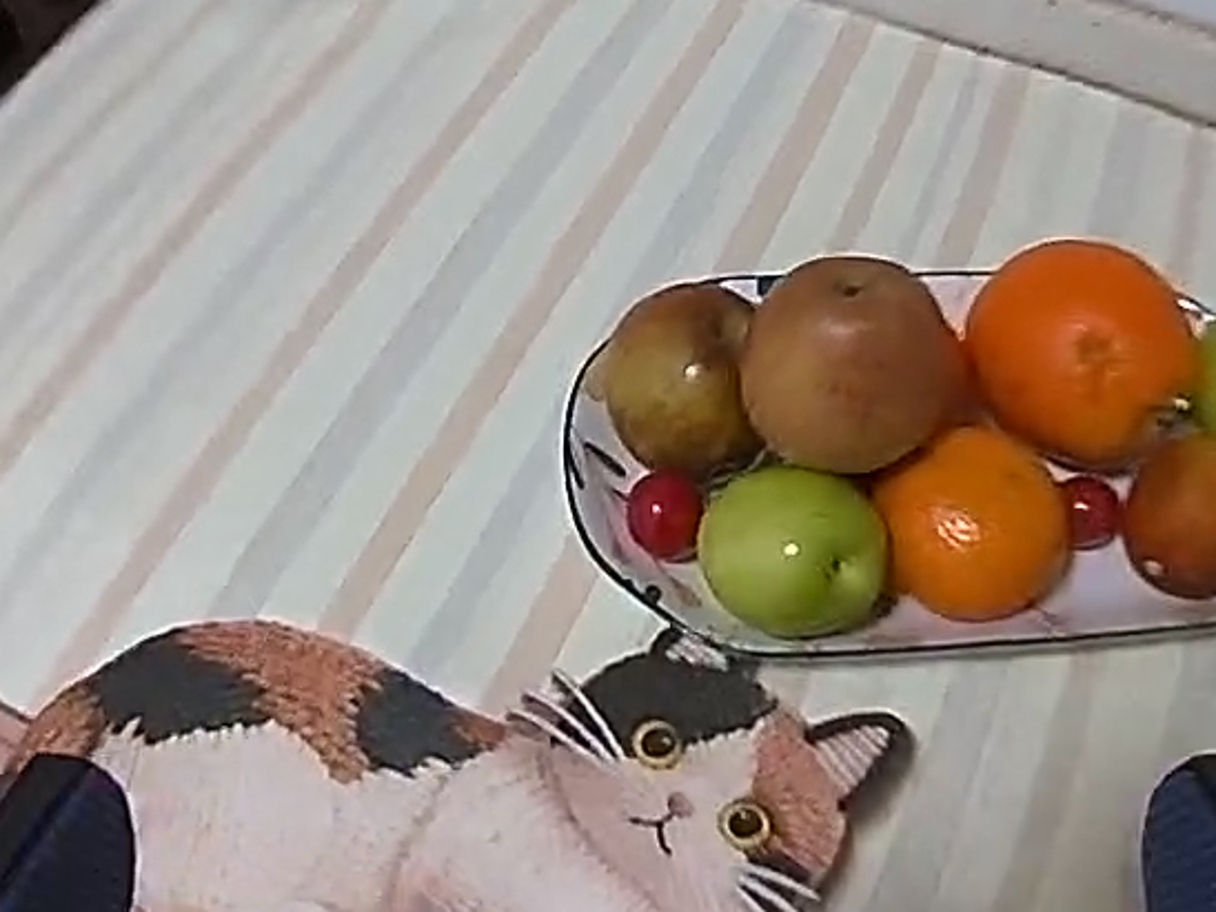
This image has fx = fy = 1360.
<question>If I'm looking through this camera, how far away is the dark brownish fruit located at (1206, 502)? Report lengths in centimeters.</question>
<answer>41.7</answer>
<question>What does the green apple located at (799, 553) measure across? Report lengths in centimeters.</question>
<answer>5.9</answer>
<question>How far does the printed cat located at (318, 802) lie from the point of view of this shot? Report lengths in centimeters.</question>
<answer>41.3</answer>
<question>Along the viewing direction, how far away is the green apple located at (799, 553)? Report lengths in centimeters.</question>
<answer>40.3</answer>
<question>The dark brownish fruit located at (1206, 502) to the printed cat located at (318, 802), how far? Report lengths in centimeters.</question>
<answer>30.3</answer>
